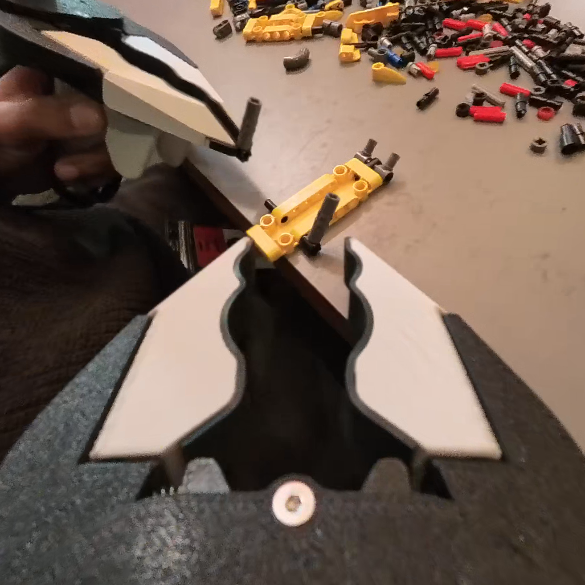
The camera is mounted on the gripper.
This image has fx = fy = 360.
> Less than 8 cm from the camera: is that where the spot at pixel [574, 332] is?
No
> How far into the scene is the spot at pixel [510, 460], counting from the camera?
Roughly 6.2 cm from the viewpoint.
> Figure out whether the spot at pixel [219, 369] or the spot at pixel [353, 235] is nearer the camera.
The nearer one is the spot at pixel [219, 369].
